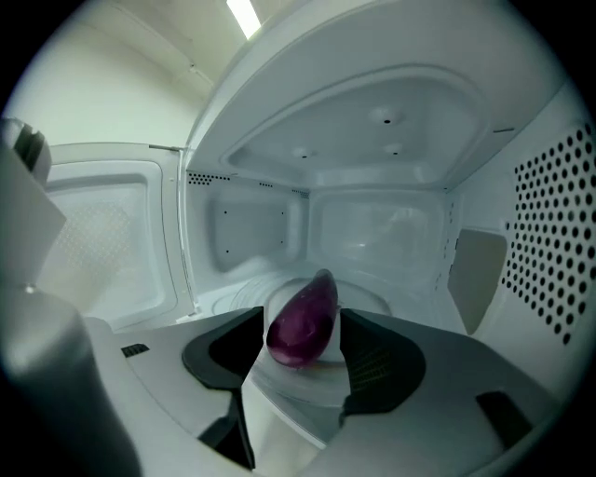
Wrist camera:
Question: Estimate depth: the eggplant at 303,320.
Answer: 8.0cm

Question: Estimate depth: the spot at pixel 359,317.
Answer: 7.8cm

Question: Estimate depth: the spot at pixel 295,307.
Answer: 8.6cm

Question: Estimate depth: the spot at pixel 202,225.
Answer: 20.0cm

Question: Estimate depth: the spot at pixel 285,329.
Answer: 7.9cm

Question: Estimate depth: the spot at pixel 229,190.
Answer: 22.3cm

Question: Estimate how far from the lens the spot at pixel 304,329 is.
Answer: 7.8cm

